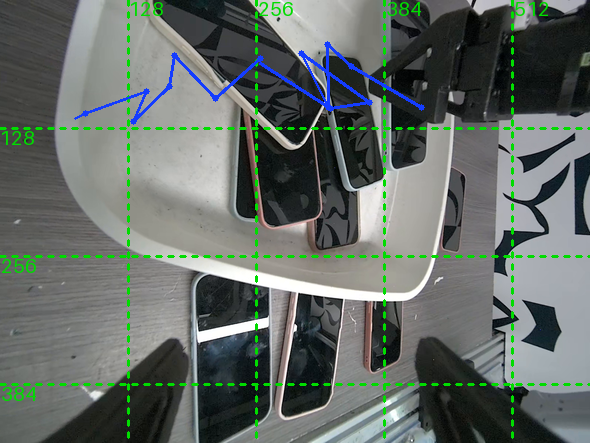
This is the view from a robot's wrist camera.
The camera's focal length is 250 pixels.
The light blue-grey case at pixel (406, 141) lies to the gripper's right.
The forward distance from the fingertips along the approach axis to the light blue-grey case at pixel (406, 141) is 19.3 cm.
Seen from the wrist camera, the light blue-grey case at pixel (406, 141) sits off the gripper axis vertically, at 3.6 cm up.
